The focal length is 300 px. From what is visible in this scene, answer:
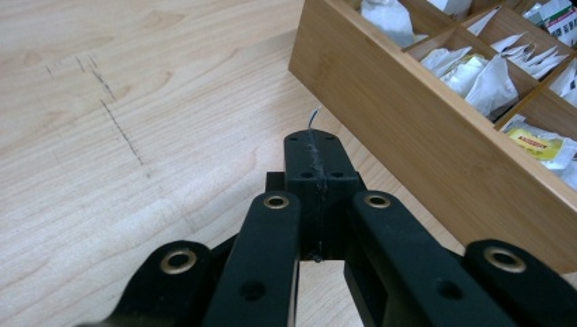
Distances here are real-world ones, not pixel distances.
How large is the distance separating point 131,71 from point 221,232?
0.148 meters

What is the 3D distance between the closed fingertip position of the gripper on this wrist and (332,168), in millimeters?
17

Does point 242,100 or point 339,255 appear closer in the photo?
point 339,255

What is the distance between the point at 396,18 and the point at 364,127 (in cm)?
8.7

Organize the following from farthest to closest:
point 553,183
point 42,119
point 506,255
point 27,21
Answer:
point 27,21 > point 42,119 > point 553,183 > point 506,255

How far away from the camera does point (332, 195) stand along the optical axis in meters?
0.089

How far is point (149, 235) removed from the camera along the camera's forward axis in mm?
170

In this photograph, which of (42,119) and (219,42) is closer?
(42,119)

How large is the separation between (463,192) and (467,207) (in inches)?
0.43

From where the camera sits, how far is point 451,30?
0.212 metres

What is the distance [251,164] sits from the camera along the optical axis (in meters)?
0.206

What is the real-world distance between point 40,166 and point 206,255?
17.7 centimetres

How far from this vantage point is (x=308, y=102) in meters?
0.245

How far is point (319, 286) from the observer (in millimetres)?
173

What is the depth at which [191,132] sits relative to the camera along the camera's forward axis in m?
0.210

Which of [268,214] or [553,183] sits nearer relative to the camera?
[268,214]

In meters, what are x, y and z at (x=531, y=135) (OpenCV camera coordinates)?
(0.157, -0.018, 0.190)

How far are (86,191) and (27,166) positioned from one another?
3.9 centimetres

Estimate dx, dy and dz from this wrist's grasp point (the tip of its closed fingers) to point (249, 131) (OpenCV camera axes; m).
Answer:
(-0.034, -0.019, 0.112)

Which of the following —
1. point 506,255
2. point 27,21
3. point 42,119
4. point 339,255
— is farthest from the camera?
point 27,21

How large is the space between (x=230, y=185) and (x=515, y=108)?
0.182 m

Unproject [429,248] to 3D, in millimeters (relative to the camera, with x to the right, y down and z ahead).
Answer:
(29, 18, 61)

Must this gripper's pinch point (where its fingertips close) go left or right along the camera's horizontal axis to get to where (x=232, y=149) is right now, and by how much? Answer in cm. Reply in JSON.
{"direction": "left", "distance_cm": 4.5}

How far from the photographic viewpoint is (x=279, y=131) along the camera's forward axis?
22.5cm

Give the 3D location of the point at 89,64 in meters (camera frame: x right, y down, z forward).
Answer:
(-0.153, -0.076, 0.224)

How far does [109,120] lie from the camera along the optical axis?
0.202 m

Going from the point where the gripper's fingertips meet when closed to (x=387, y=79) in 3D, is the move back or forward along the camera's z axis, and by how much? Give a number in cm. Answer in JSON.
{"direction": "forward", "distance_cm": 8.0}
